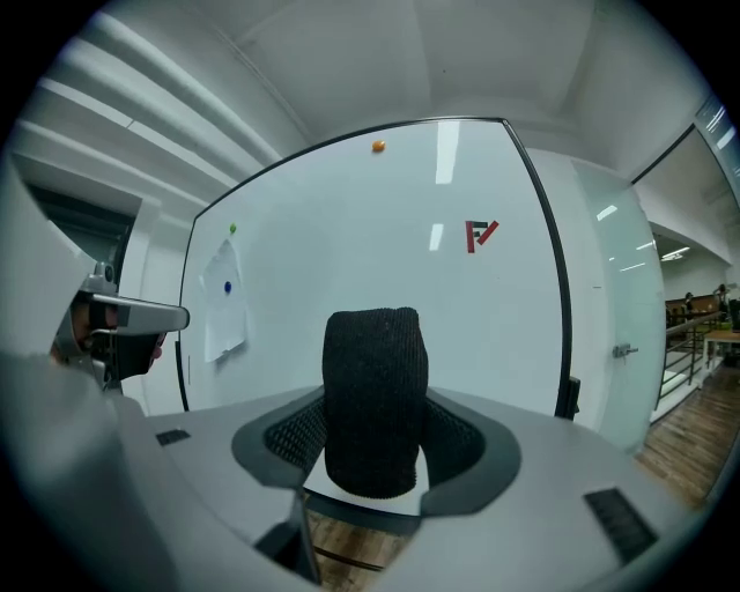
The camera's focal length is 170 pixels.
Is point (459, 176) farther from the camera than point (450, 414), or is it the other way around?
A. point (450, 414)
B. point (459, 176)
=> B
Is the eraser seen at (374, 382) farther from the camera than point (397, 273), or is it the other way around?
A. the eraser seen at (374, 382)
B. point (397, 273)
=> B
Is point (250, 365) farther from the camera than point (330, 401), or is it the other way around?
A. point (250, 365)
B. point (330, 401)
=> A
